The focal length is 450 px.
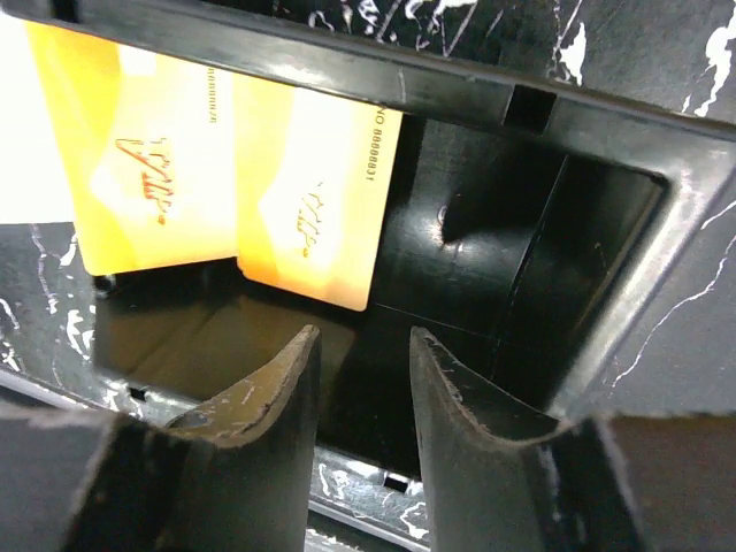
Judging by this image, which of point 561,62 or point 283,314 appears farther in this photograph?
point 283,314

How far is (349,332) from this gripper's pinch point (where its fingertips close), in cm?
3.6

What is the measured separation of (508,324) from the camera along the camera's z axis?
0.181m

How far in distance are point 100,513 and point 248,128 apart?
138mm

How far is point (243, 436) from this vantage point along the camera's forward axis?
6.4cm

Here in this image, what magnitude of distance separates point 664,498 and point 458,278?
15.3 centimetres

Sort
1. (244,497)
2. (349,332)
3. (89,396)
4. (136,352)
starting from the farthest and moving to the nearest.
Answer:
(89,396) → (349,332) → (136,352) → (244,497)

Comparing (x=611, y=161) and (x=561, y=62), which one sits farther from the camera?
(x=561, y=62)

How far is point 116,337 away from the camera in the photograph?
16.1 cm

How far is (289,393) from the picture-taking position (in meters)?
0.092

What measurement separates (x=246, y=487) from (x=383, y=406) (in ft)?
0.334

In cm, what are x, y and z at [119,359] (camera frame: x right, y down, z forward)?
(-8.7, 2.7, 15.4)

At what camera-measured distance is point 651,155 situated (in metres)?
0.073

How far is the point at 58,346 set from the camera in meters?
0.285

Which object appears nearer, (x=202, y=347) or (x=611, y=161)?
(x=611, y=161)

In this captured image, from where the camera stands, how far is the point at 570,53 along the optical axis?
134 mm

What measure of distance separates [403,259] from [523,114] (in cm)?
11.2

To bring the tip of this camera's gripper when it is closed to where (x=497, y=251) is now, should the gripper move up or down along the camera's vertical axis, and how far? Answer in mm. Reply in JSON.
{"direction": "up", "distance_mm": 31}

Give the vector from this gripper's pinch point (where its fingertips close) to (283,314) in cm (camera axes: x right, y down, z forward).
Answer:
(-3.5, -0.6, 3.6)

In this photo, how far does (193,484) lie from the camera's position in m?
0.050

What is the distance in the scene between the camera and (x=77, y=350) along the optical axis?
0.925ft

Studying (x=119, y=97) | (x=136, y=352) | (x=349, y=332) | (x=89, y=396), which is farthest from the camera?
(x=89, y=396)

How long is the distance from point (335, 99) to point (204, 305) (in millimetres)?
95

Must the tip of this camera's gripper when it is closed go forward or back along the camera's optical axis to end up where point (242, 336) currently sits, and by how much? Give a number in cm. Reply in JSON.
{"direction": "forward", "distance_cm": 2.1}

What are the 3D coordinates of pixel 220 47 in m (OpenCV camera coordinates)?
(-0.029, -0.044, 0.085)

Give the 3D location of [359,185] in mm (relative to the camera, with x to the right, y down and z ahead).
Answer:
(-5, -33, 154)

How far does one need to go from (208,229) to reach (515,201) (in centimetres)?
11.6
